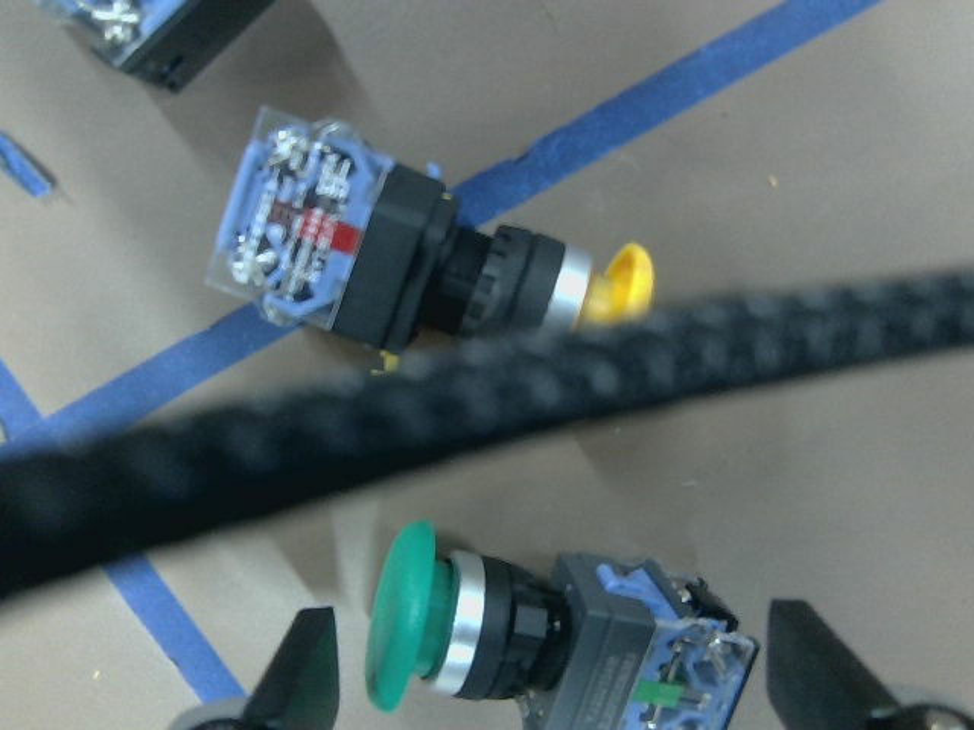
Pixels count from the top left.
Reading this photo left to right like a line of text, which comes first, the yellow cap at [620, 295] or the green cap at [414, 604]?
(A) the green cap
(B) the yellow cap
(A) the green cap
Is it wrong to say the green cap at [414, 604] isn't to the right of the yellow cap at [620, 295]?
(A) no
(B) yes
(A) no
